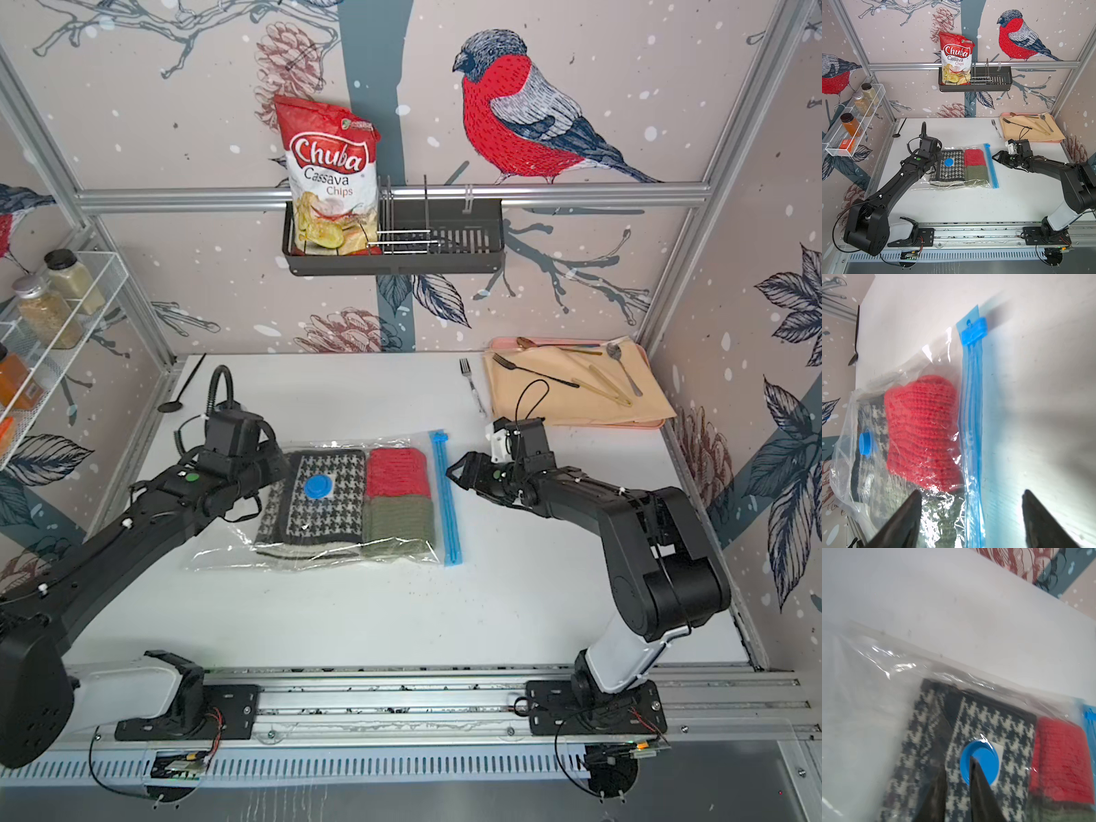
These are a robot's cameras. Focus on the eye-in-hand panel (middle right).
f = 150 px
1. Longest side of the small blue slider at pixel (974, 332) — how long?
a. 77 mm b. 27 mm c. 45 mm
b
